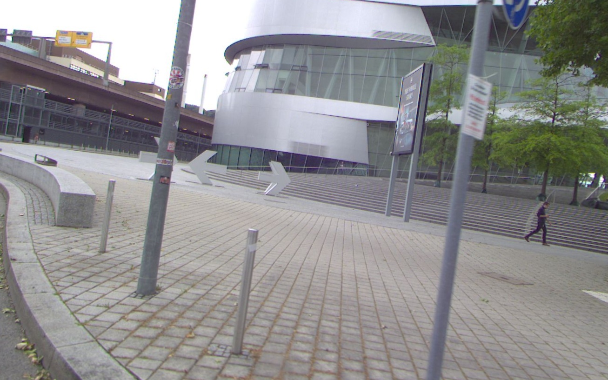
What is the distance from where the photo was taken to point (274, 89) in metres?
64.8

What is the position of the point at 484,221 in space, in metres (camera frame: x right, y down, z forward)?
(9.49, 1.60, 24.02)

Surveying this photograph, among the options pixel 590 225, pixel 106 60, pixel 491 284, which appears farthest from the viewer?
pixel 106 60

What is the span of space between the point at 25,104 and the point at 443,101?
56.3 m

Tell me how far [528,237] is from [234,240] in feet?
49.4

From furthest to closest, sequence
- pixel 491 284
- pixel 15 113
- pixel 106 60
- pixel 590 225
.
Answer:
pixel 106 60
pixel 15 113
pixel 590 225
pixel 491 284

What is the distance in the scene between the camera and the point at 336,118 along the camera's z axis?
205 feet

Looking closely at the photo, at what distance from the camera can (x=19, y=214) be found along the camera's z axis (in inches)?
313

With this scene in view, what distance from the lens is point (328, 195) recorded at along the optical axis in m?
29.7

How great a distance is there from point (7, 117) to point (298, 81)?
129 feet

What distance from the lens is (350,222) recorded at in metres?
14.2

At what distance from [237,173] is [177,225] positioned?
119ft

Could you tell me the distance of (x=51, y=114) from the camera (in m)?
69.2

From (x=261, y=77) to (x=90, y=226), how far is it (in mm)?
60684

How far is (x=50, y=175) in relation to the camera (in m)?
10.1

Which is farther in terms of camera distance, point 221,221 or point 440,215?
point 440,215

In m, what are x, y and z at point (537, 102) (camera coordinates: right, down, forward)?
(16.70, -6.02, 32.31)

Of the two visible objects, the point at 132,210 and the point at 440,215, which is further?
the point at 440,215

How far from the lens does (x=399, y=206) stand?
88.1 feet

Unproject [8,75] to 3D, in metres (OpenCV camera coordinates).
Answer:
(-42.43, -15.90, 66.62)

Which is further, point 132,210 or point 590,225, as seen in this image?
point 590,225

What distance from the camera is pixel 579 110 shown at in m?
32.2

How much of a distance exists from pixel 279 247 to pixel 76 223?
3301mm
